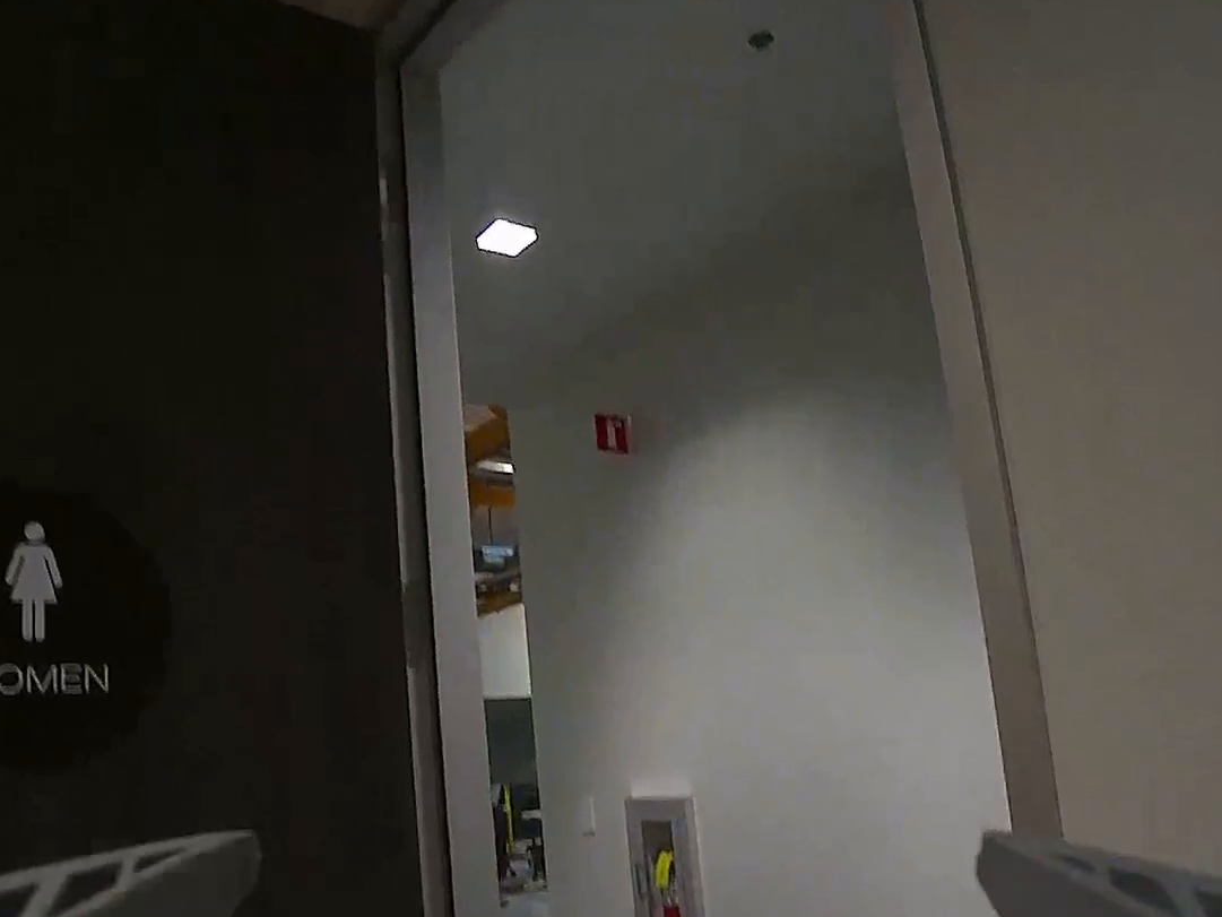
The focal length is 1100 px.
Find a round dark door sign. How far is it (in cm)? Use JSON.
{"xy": [27, 613], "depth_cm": 113.7}
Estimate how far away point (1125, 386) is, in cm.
66.9
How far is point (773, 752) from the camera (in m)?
3.107
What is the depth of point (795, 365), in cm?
303.8
